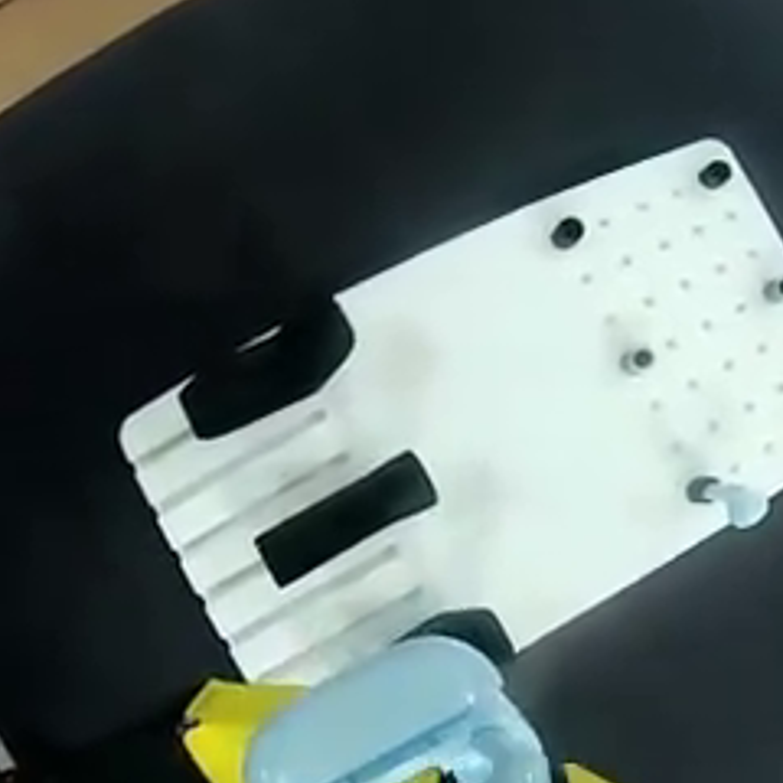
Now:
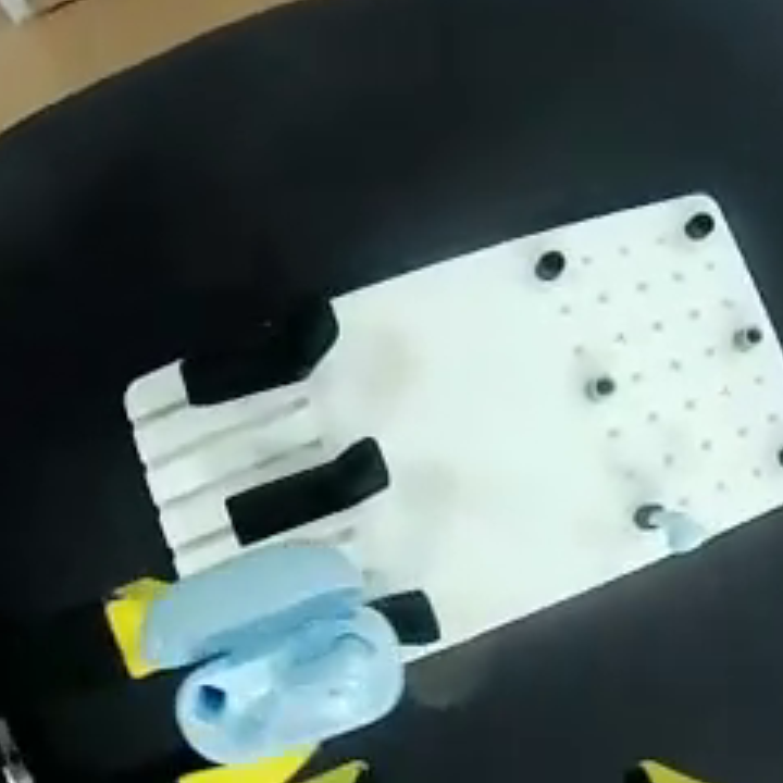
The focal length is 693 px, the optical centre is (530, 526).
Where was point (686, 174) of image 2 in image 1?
[691, 120]
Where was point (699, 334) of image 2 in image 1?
[728, 290]
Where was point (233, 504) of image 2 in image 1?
[264, 541]
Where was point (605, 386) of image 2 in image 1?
[642, 357]
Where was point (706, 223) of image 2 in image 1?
[721, 170]
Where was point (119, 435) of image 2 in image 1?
[119, 478]
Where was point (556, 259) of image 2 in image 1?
[573, 225]
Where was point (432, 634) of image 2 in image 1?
[507, 654]
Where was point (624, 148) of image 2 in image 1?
[623, 97]
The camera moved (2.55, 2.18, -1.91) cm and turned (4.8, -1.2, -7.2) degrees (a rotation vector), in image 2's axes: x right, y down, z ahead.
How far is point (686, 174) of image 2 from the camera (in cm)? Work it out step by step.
In image 1: (691, 120)
Lens distortion: too large to triangulate
Estimated depth ~ 31.6 cm
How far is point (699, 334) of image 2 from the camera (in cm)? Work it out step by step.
In image 1: (728, 290)
Lens distortion: too large to triangulate
Estimated depth ~ 30.8 cm
